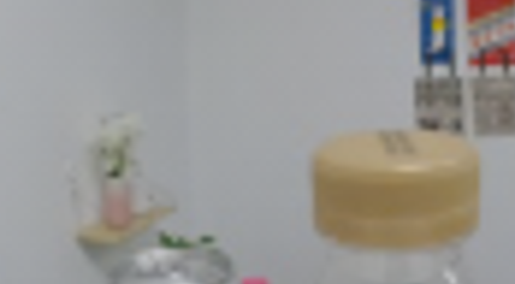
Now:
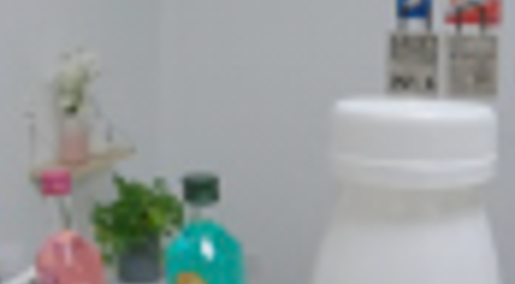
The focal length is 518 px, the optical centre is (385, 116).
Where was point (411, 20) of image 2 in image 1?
[435, 66]
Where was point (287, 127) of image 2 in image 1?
hidden
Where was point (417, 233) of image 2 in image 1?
out of view
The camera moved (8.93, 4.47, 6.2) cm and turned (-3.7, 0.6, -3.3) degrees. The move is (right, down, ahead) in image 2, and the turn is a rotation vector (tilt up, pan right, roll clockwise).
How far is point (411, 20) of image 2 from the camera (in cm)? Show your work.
Match in image 1: (435, 66)
Lens distortion: small
With the camera's turn undone = (435, 66) rotated by (3.7, -0.6, 3.3) degrees = (434, 35)
Shift in x = 434 - 411 = 23 px
Pixels from centre = 434 - 385 = 49 px
Depth = (focal length * move right - pixels from centre * move ahead) / shift = (518 * 8.93 - 49 * 6.2) / 23 = (4625.74 - 303.8) / 23 = 4321.94 / 23 = 187.9 cm
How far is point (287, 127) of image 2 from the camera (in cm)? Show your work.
Match in image 1: hidden, so can't triangulate
Estimated depth: about 197.4 cm
